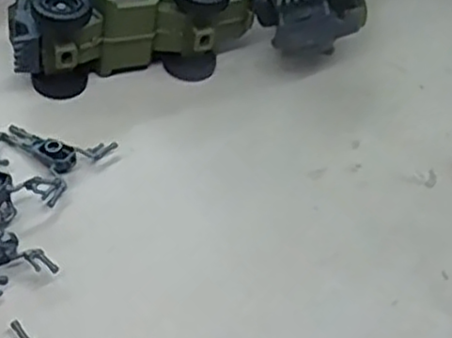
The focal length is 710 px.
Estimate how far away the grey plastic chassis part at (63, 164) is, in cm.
51.3
